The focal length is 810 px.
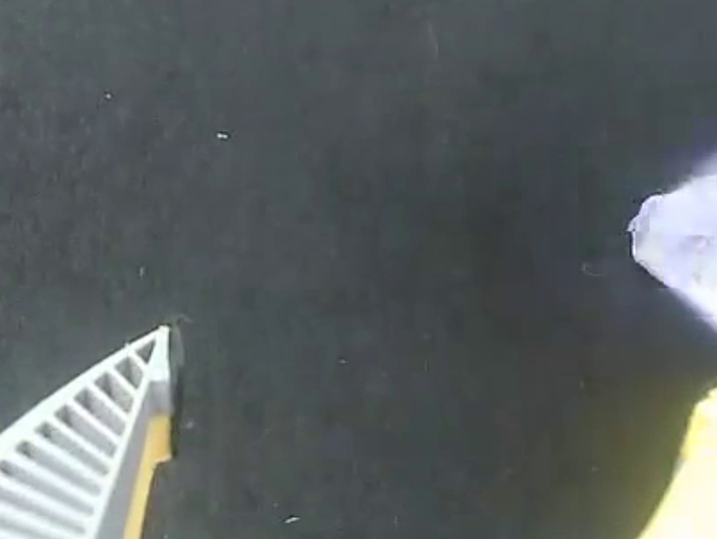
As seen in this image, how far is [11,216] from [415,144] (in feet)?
0.509

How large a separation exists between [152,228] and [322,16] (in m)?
0.107

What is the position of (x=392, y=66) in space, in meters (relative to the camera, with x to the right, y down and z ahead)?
(0.013, -0.080, 0.317)

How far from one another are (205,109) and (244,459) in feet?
0.431

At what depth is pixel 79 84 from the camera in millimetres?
295

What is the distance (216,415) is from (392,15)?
0.169m

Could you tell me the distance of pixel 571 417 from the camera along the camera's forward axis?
0.316m

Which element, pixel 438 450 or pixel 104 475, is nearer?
pixel 104 475

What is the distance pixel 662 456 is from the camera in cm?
31.9

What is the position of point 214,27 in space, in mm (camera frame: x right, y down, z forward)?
(-56, -94, 307)

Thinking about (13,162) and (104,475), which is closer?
(104,475)

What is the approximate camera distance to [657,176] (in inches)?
12.93

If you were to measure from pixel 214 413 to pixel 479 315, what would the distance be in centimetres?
10.6

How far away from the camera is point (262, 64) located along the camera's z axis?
308 mm

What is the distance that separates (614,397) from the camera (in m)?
0.319

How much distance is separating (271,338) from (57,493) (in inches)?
8.08

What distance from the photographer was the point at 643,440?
1.046 ft

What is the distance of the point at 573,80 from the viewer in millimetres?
328

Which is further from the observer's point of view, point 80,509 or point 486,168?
point 486,168

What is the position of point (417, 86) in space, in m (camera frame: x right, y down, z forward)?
(0.023, -0.072, 0.317)

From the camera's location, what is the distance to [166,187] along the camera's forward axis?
297 millimetres
